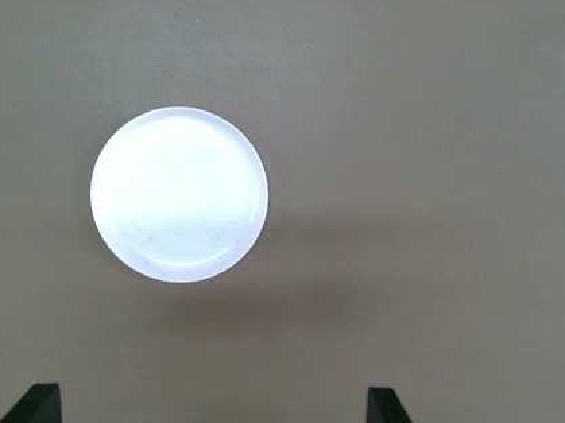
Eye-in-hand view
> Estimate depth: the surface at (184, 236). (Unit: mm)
Roughly 562 mm.
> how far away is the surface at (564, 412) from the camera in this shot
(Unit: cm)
Roughly 64.3 cm.
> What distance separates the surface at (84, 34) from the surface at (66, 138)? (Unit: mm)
Roughly 109 mm.
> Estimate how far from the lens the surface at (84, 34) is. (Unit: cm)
Roughly 52.6 cm.
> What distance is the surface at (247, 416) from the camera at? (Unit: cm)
Roughly 60.3 cm.
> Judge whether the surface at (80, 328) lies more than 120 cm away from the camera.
No.
